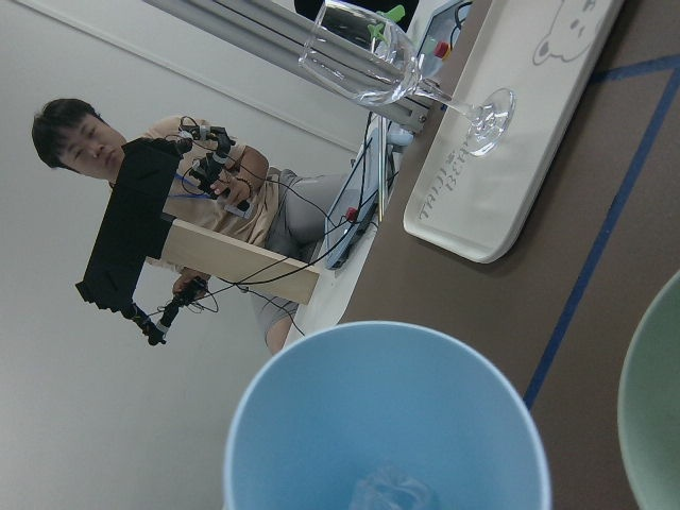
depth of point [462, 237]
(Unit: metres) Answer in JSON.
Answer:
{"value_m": 0.462}
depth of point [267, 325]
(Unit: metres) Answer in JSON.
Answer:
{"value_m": 1.523}
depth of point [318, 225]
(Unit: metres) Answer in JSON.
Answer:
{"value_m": 1.531}
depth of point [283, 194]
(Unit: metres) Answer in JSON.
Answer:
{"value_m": 1.630}
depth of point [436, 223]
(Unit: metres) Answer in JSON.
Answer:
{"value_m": 0.525}
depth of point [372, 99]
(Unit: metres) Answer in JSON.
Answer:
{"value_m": 0.458}
